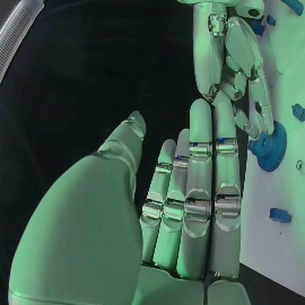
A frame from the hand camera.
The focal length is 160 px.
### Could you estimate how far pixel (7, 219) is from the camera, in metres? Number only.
0.507

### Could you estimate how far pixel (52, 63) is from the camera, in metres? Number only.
0.708

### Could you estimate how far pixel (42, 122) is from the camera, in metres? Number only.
0.618

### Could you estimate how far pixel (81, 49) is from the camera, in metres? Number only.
0.714

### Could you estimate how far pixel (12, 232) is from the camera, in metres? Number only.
0.493

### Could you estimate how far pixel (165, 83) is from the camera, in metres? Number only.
0.629

